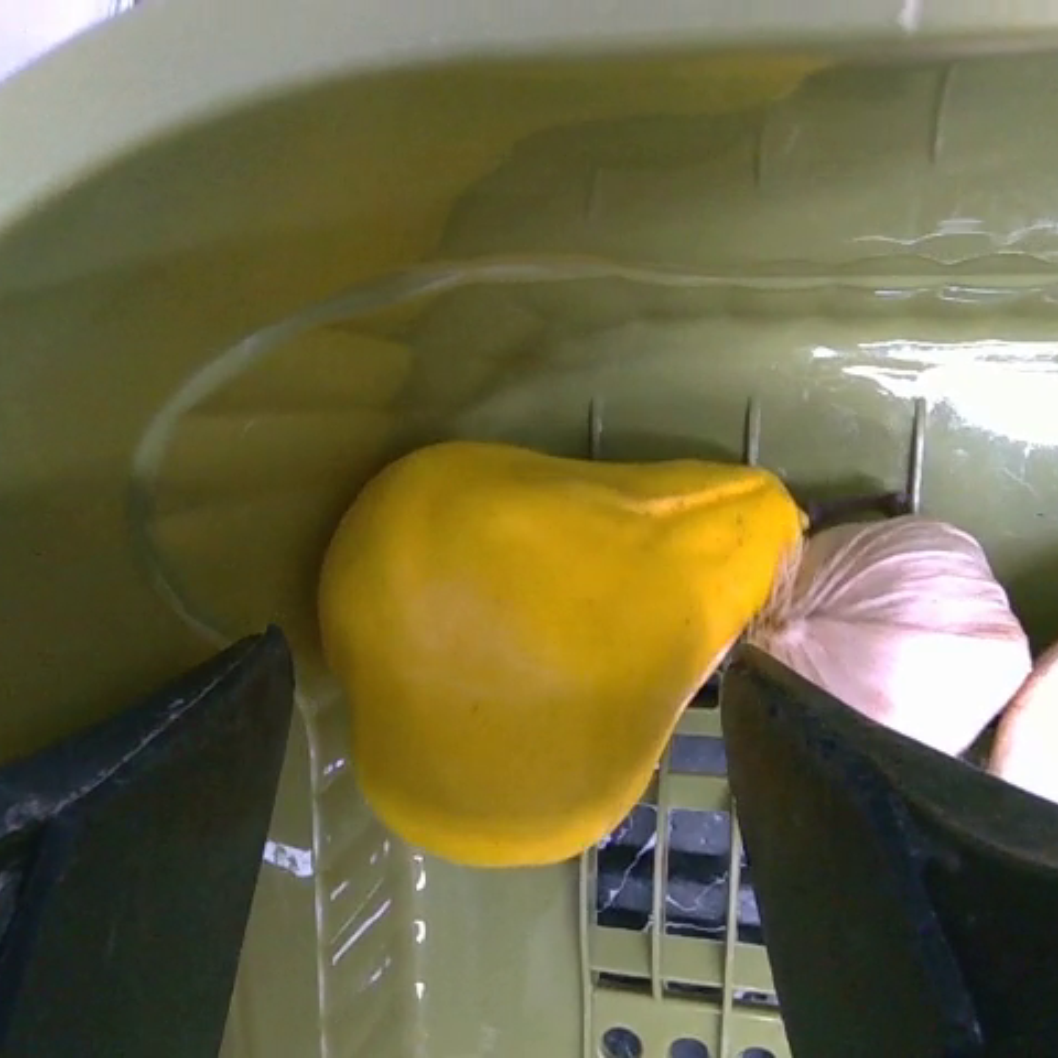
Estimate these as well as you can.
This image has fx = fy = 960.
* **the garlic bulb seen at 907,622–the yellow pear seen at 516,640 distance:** 63 mm
